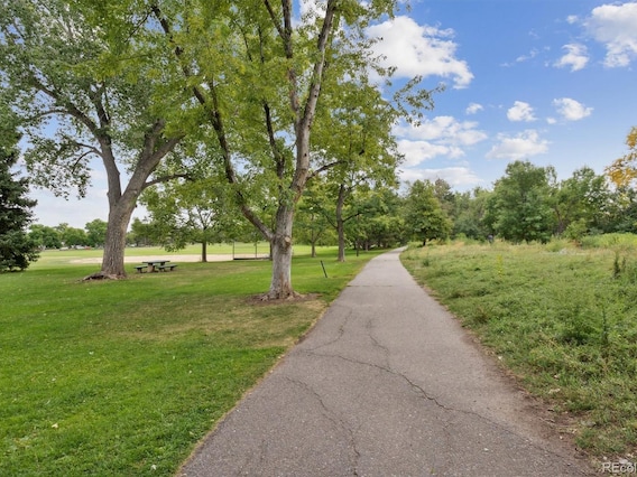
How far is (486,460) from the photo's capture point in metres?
2.76

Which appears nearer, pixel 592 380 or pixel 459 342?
pixel 592 380

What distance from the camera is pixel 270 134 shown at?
33.8 feet

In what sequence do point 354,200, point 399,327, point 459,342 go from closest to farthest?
1. point 459,342
2. point 399,327
3. point 354,200

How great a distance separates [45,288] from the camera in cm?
1373

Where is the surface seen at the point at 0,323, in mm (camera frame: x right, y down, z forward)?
(-7270, 1936, 8006)

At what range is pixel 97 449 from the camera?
2.98m

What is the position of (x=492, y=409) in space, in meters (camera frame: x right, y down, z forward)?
(1.77, 1.74, 3.59)

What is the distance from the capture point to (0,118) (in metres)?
13.5

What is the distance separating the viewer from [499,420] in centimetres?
337

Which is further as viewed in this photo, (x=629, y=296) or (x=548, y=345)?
(x=629, y=296)

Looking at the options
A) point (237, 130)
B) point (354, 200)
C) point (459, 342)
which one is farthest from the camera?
point (354, 200)

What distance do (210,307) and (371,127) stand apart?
7.38m

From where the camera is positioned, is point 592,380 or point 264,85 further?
point 264,85

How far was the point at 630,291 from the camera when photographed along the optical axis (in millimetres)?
6150

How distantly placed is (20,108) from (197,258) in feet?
97.7

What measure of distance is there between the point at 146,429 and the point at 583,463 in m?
3.66

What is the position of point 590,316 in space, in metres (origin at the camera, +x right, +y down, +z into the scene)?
(3.93, 1.13, 5.12)

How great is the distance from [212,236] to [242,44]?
23649 millimetres

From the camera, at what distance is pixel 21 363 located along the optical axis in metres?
5.28

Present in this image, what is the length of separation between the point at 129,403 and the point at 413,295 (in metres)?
8.24

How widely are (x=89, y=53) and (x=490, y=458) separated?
18.5 m

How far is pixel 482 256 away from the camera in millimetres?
16709
